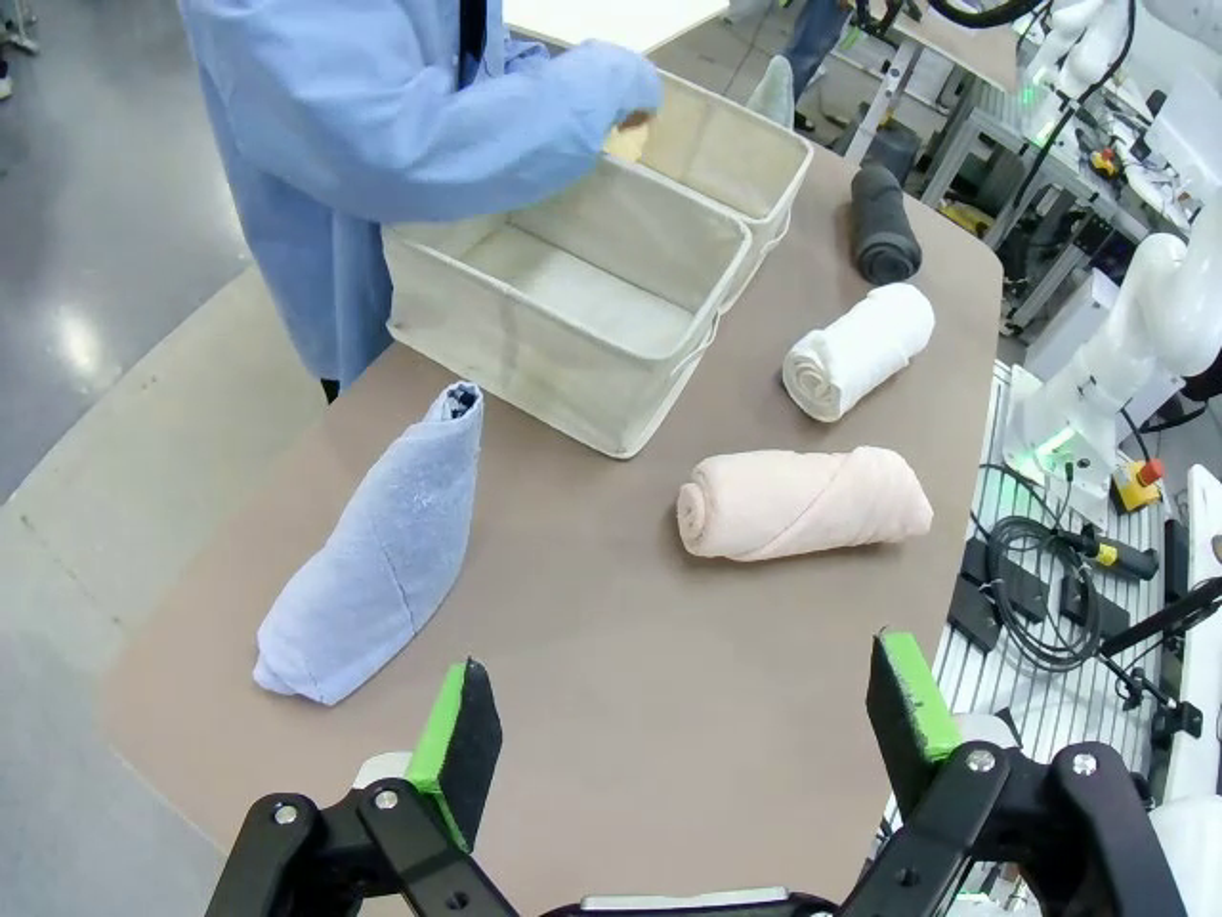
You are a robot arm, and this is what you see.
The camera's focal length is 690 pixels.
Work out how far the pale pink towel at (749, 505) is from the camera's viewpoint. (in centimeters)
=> 54.0 cm
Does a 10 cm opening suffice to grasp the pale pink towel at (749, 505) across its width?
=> Yes
